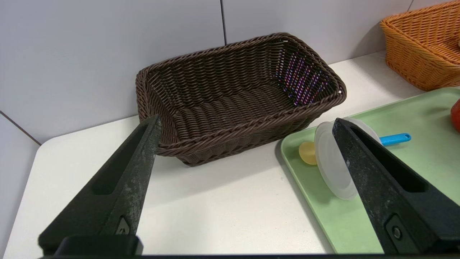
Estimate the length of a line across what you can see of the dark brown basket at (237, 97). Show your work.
Physical size ≈ 19.2 cm
Edges: (225, 45), (255, 147)
Apparent size = √((255 − 225)² + (147 − 45)²) = 106 px
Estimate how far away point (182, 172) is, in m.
0.384
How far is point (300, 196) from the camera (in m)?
0.338
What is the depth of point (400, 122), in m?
0.404
